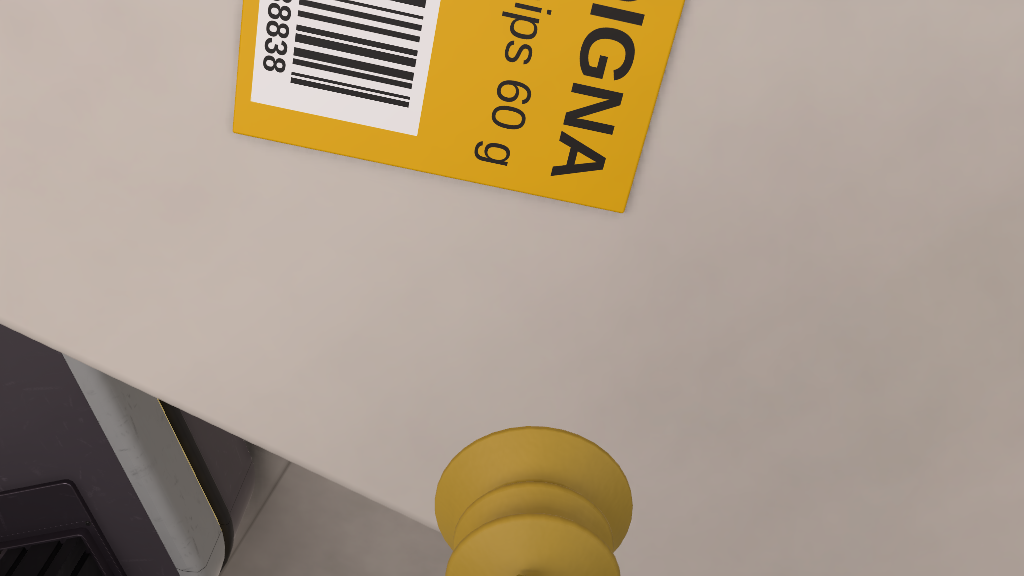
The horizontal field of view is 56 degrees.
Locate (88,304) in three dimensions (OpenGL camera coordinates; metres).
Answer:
(-0.162, -0.006, -0.368)

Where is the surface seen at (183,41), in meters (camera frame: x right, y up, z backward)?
(-0.109, 0.082, -0.321)

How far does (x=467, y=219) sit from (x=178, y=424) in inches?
33.78

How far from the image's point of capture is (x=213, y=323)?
37.1cm

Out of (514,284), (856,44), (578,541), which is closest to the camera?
(578,541)

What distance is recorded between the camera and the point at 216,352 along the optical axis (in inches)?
14.83

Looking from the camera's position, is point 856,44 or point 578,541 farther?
point 856,44

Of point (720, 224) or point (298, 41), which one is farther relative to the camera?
point (720, 224)

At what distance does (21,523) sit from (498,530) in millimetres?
1110

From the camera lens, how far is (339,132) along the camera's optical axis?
332 millimetres

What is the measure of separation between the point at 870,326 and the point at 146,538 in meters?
0.92

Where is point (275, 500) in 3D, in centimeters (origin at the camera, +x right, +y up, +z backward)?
(-33.3, -29.9, -135.7)

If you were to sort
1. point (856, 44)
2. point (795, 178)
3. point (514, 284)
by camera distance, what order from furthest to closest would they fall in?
point (514, 284)
point (795, 178)
point (856, 44)

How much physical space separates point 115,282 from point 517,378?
0.16 metres

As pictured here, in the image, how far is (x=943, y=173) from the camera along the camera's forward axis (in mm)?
336

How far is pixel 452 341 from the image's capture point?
37.2cm

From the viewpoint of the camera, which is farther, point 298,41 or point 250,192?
point 250,192

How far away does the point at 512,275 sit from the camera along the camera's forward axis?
0.36m

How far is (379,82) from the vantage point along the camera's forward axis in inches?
12.74

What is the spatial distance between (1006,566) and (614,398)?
19.2 cm

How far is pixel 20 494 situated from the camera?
1.03 meters

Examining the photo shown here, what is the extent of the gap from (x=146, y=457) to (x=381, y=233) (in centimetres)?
78.6

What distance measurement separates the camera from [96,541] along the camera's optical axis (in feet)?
3.48
